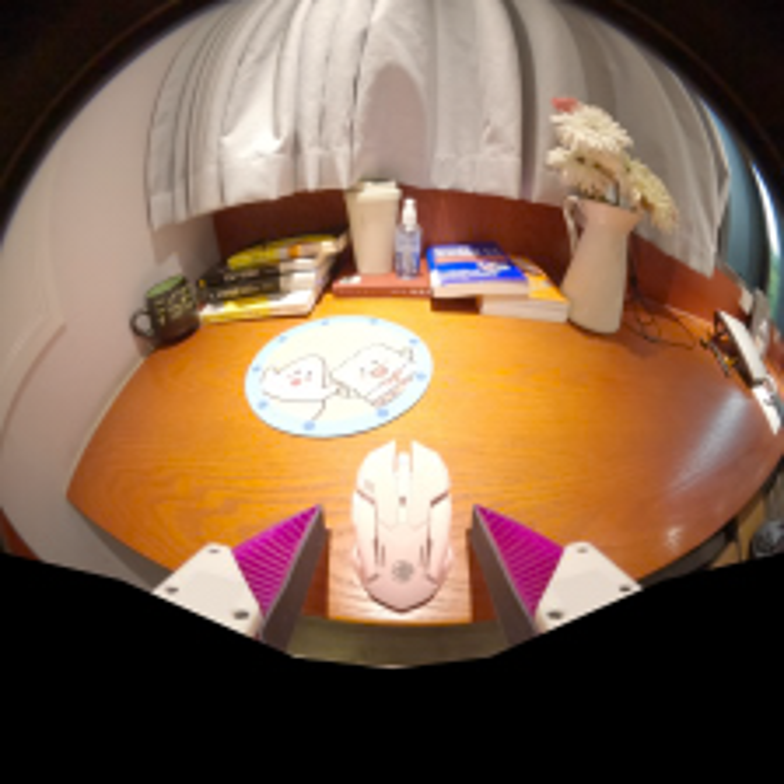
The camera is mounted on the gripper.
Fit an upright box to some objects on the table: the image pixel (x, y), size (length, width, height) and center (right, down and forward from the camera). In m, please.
pink computer mouse: [400, 498], [0.119, 0.063, 0.041], [0.006, 0.087, 0.192] m

